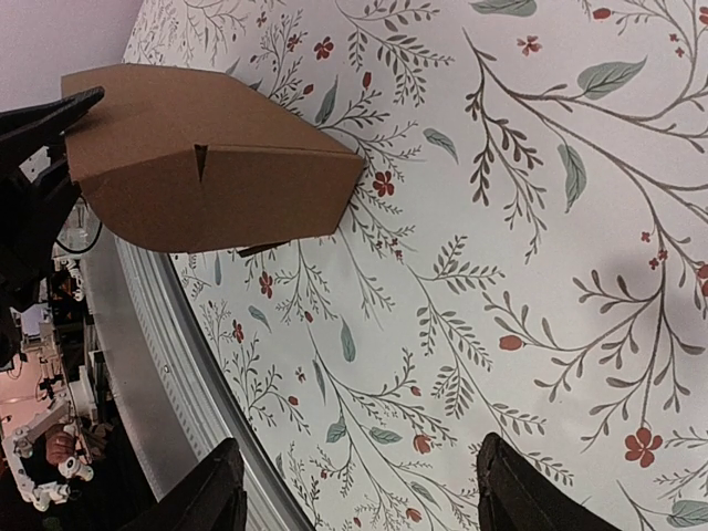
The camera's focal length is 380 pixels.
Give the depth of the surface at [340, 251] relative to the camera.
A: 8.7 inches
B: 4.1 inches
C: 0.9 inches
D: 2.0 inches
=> A
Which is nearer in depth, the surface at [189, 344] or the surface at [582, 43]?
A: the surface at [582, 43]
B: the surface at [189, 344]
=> A
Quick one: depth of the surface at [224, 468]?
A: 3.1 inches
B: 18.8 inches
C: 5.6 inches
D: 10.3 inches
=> A
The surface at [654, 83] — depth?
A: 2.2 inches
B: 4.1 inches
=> B
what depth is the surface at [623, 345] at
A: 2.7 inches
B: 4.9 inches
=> B
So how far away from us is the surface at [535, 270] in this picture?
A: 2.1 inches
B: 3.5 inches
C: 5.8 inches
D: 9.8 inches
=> C
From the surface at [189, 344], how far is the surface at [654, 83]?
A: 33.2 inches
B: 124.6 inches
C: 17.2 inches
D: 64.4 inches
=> C
